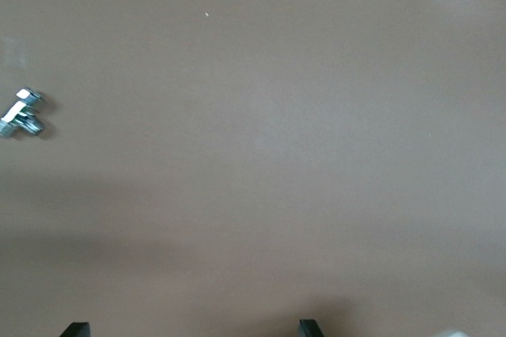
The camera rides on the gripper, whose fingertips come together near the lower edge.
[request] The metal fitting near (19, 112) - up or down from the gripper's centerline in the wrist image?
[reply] Up.
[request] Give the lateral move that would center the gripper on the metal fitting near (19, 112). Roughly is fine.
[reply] Left by 20 cm.
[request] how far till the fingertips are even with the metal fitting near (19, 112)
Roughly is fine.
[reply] 22 cm.
